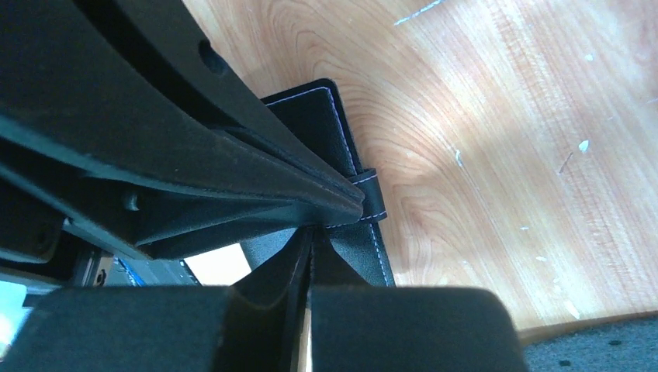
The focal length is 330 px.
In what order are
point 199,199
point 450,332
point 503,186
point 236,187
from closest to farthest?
point 450,332 → point 236,187 → point 199,199 → point 503,186

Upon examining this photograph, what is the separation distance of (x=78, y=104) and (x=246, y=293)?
0.048 metres

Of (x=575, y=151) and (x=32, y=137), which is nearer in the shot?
(x=32, y=137)

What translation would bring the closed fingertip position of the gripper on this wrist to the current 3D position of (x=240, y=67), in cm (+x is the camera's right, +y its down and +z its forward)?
(-3.4, -7.4, 0.5)

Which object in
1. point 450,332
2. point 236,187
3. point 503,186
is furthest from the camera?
point 503,186

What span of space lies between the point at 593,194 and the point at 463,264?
56mm

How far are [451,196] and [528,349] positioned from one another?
0.076 metres

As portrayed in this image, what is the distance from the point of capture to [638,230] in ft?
0.377

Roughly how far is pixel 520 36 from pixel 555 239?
0.251 feet

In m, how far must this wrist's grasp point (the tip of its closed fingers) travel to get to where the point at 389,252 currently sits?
0.041

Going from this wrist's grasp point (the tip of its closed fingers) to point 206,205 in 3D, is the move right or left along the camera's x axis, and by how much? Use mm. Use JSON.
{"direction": "left", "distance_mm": 32}

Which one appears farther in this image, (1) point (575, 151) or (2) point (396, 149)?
(2) point (396, 149)

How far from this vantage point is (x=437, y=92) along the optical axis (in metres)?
0.124

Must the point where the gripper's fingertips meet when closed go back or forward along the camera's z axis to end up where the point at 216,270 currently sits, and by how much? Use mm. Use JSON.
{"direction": "forward", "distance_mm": 78}

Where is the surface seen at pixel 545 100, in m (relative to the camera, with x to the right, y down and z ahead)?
(0.074, -0.028, 0.111)

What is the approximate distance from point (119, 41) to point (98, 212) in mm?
39

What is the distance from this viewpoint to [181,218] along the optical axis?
102 millimetres

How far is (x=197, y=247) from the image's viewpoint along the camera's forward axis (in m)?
0.122

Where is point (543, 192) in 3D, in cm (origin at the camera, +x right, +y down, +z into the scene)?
(8.0, 0.3, 12.3)

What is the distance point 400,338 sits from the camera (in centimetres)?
3.0

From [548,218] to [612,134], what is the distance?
3.6 centimetres

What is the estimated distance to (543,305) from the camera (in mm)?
140

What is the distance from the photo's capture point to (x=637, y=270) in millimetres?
120

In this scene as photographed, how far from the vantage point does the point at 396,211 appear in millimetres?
151

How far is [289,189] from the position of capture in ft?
0.322

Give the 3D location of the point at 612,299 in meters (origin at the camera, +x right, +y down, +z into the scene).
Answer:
(0.111, 0.045, 0.128)
